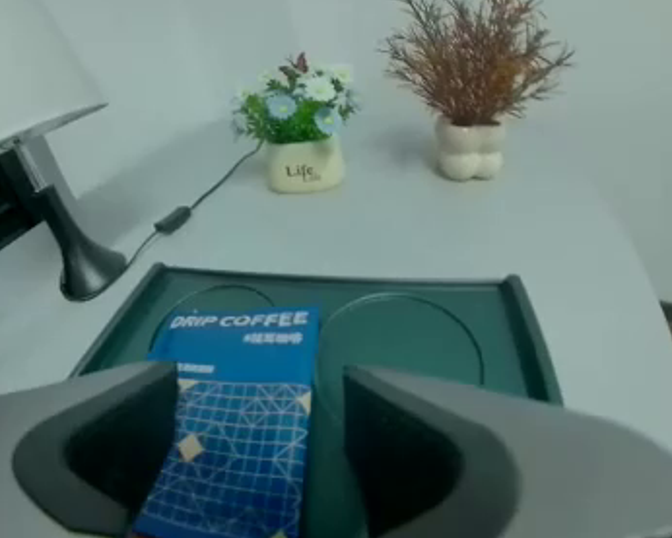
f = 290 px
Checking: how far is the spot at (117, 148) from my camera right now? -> approximately 586 mm
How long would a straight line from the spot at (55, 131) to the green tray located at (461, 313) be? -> approximately 811 mm
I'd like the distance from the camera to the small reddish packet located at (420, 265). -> There isn't a small reddish packet in this view.
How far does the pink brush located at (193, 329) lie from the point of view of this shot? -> This photo doesn't show any pink brush.
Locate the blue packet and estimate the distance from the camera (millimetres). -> (241, 401), 120 mm
